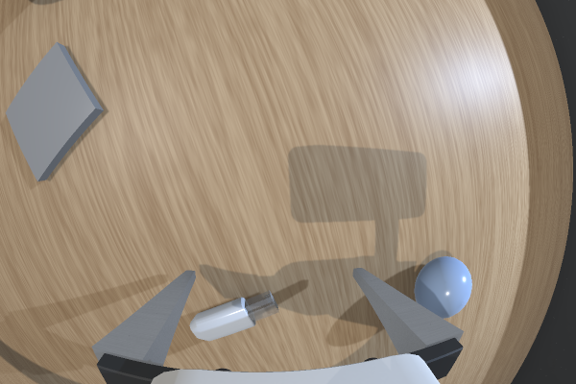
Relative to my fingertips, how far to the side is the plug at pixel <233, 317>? Left by 2.1 cm.
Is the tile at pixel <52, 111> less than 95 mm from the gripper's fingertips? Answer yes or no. No.
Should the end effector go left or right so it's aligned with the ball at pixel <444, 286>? Right.
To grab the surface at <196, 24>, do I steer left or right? Left.
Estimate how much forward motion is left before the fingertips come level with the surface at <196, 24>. Approximately 1.1 cm.
